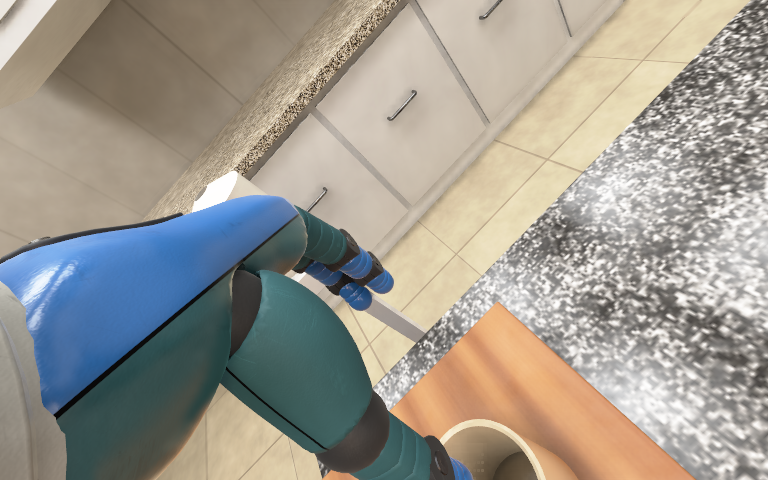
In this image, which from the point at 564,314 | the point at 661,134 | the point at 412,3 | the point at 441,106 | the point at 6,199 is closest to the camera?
the point at 564,314

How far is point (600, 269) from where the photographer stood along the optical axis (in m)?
0.337

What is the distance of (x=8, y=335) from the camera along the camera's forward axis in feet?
0.143

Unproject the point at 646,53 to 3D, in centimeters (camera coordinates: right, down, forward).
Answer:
(118.1, -83.9, 162.4)

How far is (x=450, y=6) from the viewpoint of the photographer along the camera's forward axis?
1525 mm

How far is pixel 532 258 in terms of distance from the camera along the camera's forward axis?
1.269ft

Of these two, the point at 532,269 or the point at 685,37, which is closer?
the point at 532,269

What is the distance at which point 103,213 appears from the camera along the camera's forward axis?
6.773 ft

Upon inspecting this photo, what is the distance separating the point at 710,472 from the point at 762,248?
167 mm

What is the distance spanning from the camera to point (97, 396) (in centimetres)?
4.9

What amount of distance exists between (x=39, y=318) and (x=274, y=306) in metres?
0.039

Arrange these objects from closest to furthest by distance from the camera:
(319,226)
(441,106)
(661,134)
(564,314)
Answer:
(319,226), (564,314), (661,134), (441,106)

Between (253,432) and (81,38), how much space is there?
211.5cm

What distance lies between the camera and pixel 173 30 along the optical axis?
71.69 inches

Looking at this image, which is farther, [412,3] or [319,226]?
[412,3]

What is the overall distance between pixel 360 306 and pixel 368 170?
1.573m

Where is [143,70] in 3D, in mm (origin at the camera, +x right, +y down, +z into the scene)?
(-1229, -866, 1845)

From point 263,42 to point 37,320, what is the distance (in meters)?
2.328

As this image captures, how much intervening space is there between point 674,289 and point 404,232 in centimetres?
171.2

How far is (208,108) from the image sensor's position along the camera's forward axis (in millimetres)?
2038

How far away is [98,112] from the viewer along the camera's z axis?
6.064 ft

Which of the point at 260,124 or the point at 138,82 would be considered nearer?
the point at 260,124

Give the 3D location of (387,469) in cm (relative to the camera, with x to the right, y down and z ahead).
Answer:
(0.1, 6.3, 9.9)
